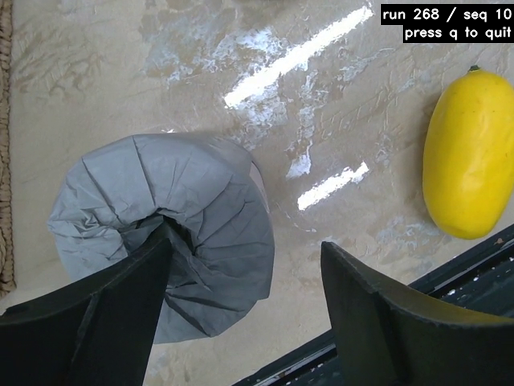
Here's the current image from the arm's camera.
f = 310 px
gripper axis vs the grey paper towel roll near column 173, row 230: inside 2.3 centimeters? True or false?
false
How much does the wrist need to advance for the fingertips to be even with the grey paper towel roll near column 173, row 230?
0.8 centimeters
